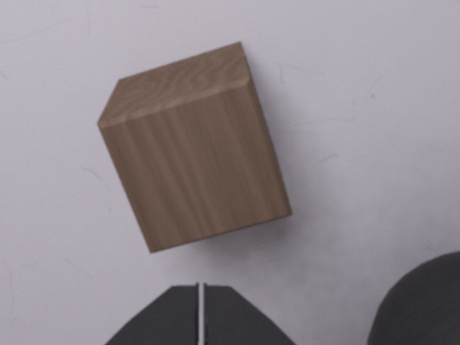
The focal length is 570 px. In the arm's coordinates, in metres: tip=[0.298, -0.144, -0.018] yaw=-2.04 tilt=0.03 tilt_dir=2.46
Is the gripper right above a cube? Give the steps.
Cube: pixel (193, 149)
Spot straight below the gripper: (202, 215)
Offset right in the image ~ -0.002 m
Offset up in the image ~ 0.017 m
Image right, in the arm's axes = (cos(yaw), sin(yaw)) = (cos(-2.04), sin(-2.04)) = (-0.452, -0.892)
Image up, in the arm's axes = (-sin(yaw), cos(yaw)) = (0.892, -0.452)
Move = offset right * image right + offset up * image up = -0.002 * (-0.452, -0.892) + 0.017 * (0.892, -0.452) = (0.016, -0.006) m
New position = tip + move = (0.298, -0.144) + (0.016, -0.006) = (0.314, -0.150) m
Distance to move = sqrt(0.016**2 + (-0.006)**2) = 0.017 m
Lined up (within 0.02 m)? 0.017 < 0.02, so yes
